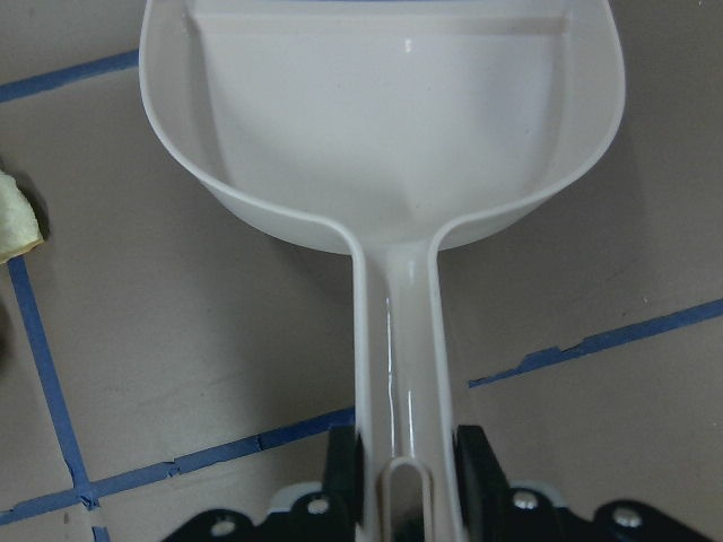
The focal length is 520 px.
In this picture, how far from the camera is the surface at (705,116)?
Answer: Approx. 32.5 cm.
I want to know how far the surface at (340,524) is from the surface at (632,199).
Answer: Approx. 29.3 cm.
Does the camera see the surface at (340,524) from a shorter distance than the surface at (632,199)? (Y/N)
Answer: Y.
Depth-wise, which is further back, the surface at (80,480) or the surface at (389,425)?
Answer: The surface at (80,480).
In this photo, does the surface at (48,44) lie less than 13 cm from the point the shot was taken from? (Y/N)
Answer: N.
